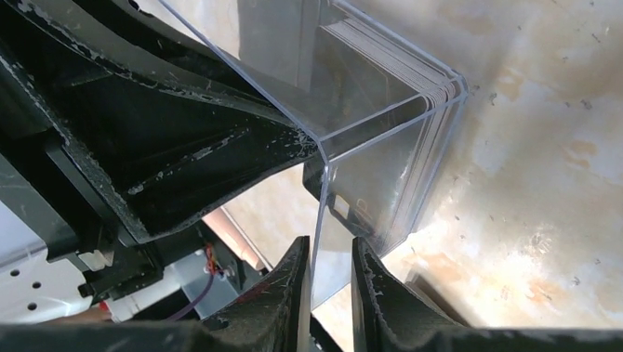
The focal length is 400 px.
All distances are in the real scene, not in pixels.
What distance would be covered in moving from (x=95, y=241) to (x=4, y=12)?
69mm

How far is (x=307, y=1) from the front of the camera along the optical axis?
0.588 feet

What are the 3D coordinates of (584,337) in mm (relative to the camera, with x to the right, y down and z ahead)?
(22, 13, 31)

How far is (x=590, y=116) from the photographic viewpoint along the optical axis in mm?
103

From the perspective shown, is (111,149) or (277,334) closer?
(277,334)

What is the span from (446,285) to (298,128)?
0.334ft

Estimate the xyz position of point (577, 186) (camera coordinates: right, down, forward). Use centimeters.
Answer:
(7.9, 0.3, 11.3)

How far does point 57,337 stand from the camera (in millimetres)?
34

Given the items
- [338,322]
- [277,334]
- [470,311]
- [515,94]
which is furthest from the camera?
[338,322]

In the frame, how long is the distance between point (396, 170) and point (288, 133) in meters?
0.043

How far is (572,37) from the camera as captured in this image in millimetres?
99

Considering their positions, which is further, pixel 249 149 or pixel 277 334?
pixel 249 149

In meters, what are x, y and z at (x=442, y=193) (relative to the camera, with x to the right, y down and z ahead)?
(0.054, 0.007, 0.161)

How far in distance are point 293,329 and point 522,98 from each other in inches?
3.70

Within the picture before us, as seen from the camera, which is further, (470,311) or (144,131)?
(470,311)

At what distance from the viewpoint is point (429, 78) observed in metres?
0.138

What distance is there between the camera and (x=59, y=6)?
0.353 feet

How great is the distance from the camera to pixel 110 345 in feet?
0.108

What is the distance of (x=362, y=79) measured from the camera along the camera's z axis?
0.151 meters

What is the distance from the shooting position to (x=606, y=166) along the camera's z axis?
104 mm

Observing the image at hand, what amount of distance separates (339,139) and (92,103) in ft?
0.243

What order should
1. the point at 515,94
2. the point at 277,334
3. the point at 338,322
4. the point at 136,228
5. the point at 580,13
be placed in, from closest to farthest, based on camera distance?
the point at 277,334 < the point at 580,13 < the point at 515,94 < the point at 136,228 < the point at 338,322

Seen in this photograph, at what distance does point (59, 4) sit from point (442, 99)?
113mm
